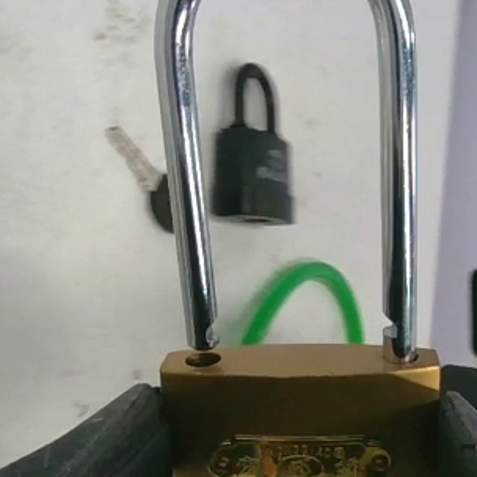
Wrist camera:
Turn the image a quarter turn anticlockwise: which of the brass padlock near (302, 422) or the black padlock near (251, 187) is then nearer the left-hand edge?
=> the black padlock
A caption banner slides in from one edge of the photo. From which edge, bottom or top, must it come to cover the brass padlock near (302, 422) before the black padlock near (251, 187)?
=> bottom
